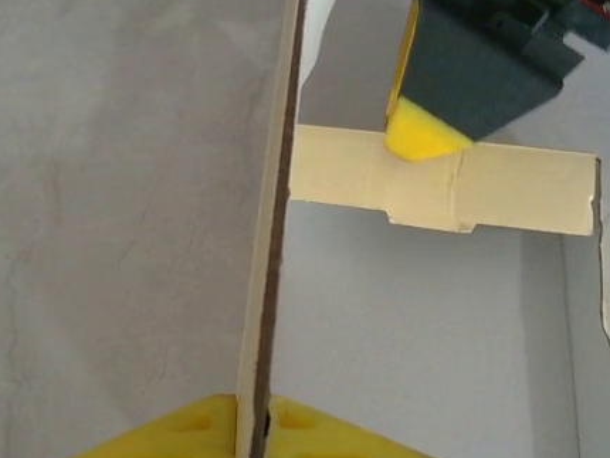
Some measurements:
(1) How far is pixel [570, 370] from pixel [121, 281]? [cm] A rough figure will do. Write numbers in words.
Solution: twenty-two centimetres
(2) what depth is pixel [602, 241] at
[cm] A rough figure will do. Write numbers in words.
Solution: twenty-nine centimetres
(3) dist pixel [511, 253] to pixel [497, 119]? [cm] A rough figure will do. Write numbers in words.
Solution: ten centimetres
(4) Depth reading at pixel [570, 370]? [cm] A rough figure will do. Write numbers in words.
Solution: twenty-seven centimetres
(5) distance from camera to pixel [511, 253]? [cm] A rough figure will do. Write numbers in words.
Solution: twenty-nine centimetres
